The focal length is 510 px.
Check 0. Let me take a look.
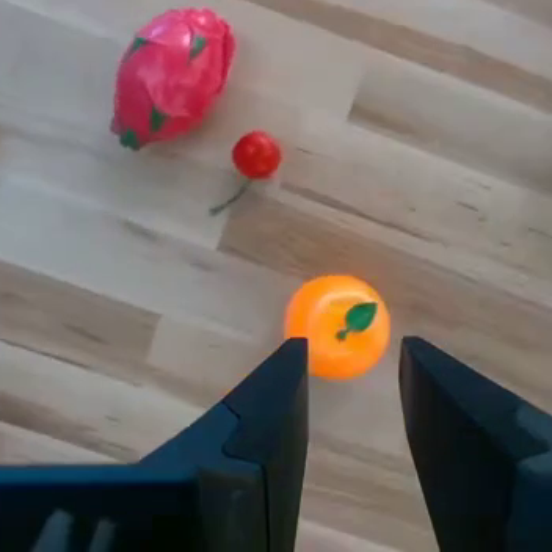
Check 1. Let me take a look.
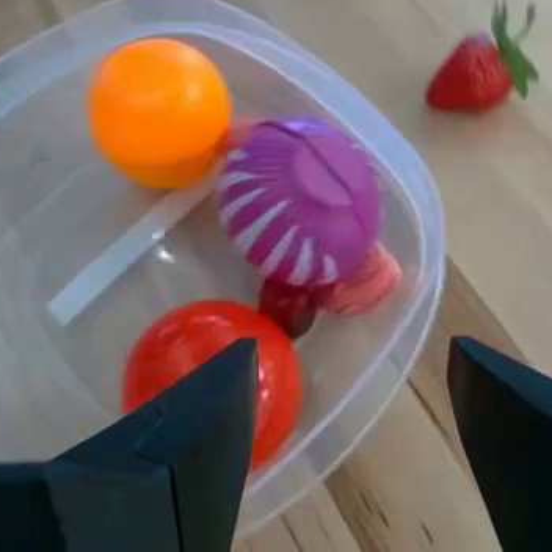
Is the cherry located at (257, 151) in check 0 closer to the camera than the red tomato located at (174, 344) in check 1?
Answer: No
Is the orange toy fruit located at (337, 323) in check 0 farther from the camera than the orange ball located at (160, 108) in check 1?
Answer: Yes
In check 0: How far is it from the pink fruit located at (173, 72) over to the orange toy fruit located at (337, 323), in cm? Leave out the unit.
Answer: 14
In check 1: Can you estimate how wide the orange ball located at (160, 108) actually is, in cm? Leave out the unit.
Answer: 5
